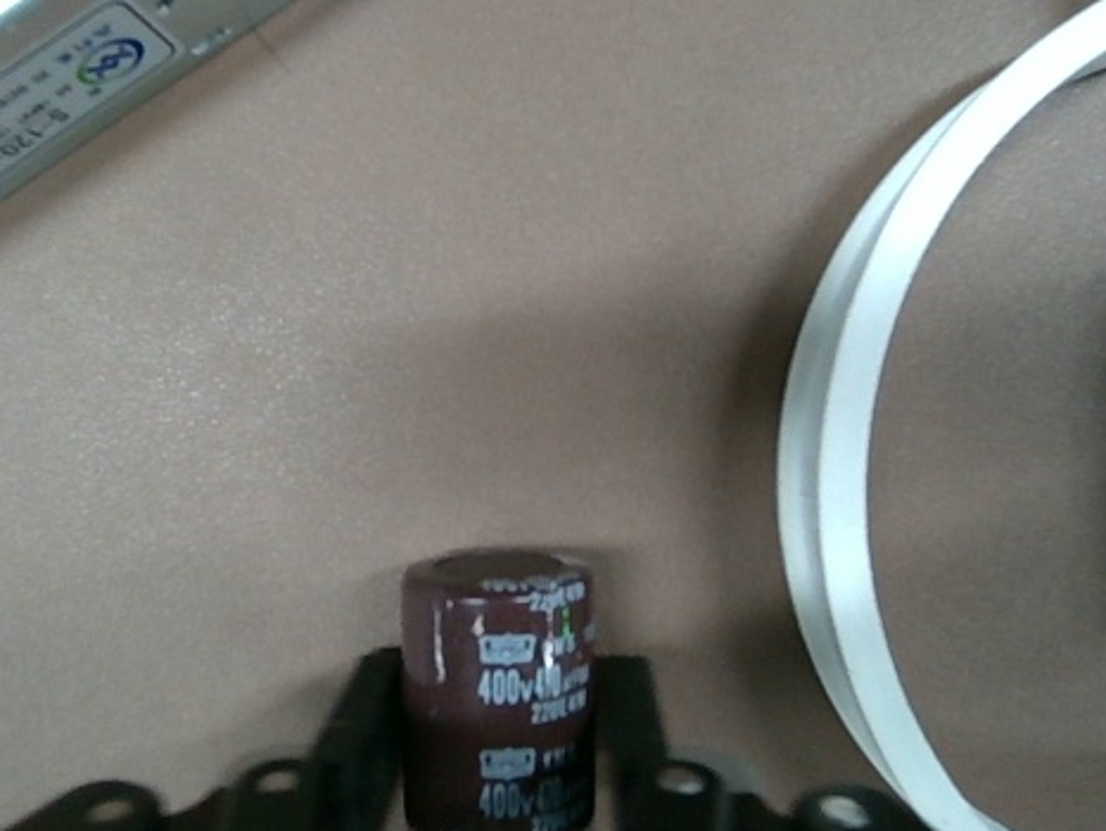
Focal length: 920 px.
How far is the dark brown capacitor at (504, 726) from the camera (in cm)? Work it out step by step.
True size ≈ 2.8 cm
Edge pixels: (407, 728), (595, 726)
Size in pixels = sqrt((595 - 407)^2 + (728 - 726)^2) = 188 px
Distance = focal length * true size / size in pixels = 920 * 2.8 / 188 = 13.7 cm
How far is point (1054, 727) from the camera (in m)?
0.16
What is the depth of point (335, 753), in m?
0.13
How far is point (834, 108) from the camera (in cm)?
15.8
